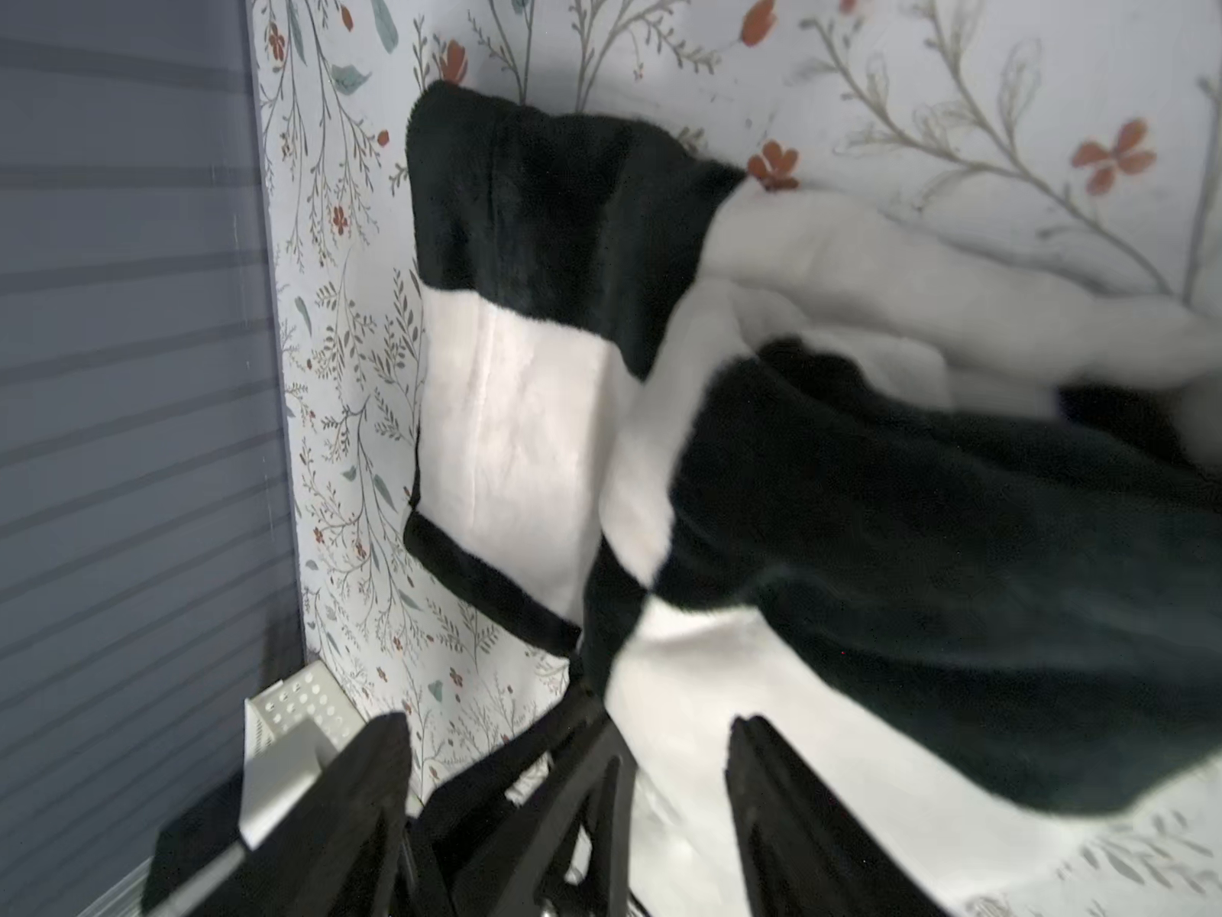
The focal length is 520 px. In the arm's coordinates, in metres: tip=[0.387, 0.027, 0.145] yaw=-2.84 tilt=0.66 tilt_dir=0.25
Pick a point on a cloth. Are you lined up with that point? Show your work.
Cloth: at (913, 501)
Spot straight below the gripper: (710, 585)
Error right in the picture ≈ 0.037 m
Error up in the picture ≈ 0.037 m
Picture right, in the arm's axes = (cos(yaw), sin(yaw)) = (cos(-2.84), sin(-2.84)) = (-0.955, -0.297)
Picture up, in the arm's axes = (-sin(yaw), cos(yaw)) = (0.297, -0.955)
Move = error right × picture right + error up × picture up = 0.037 × (-0.955, -0.297) + 0.037 × (0.297, -0.955) = (-0.024, -0.046) m
Goal = tip + move = (0.387, 0.027) + (-0.024, -0.046) = (0.363, -0.019) m
Distance to move = √((-0.024)² + (-0.046)²) = 0.052 m
Lined up (within 0.02 m)? 0.052 ≥ 0.02, so no
